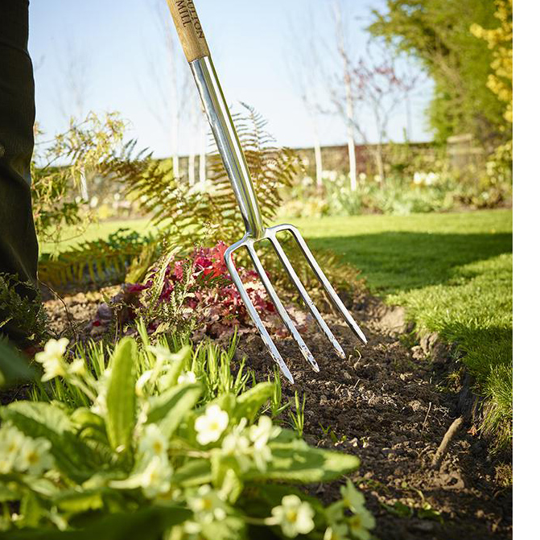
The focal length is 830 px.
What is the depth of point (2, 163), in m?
1.26
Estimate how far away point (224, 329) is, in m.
1.48
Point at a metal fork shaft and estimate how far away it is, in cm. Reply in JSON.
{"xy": [228, 143], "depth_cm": 126.9}
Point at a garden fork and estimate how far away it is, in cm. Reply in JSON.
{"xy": [235, 150], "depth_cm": 126.8}
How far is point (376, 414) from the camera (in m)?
1.19
